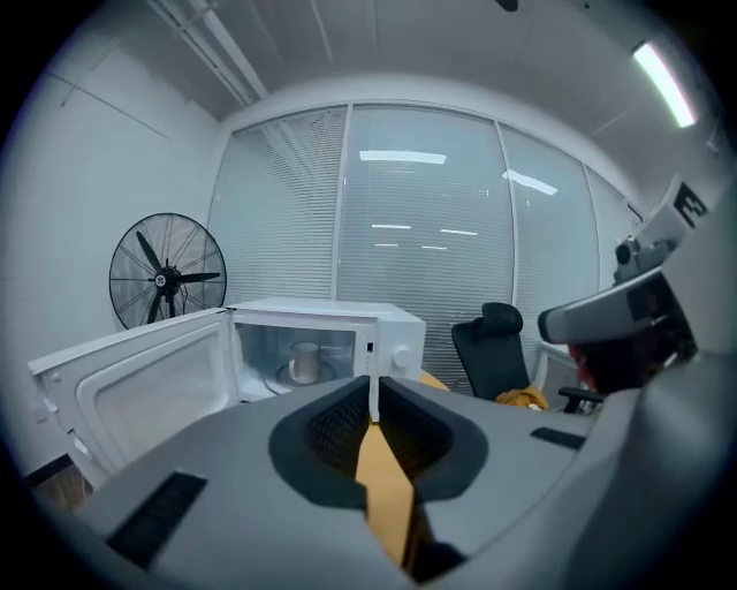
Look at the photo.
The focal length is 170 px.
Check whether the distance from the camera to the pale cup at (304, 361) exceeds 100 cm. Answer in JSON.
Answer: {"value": false}
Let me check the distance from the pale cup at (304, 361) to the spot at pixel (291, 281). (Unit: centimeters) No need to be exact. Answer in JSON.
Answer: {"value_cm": 69}
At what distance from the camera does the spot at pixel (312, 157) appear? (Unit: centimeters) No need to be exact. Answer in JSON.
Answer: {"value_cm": 93}
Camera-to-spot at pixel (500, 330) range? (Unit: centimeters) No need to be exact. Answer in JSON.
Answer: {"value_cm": 73}
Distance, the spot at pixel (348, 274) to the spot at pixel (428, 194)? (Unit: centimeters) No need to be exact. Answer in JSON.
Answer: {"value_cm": 67}
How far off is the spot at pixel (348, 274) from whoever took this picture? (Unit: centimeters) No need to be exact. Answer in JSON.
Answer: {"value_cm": 96}
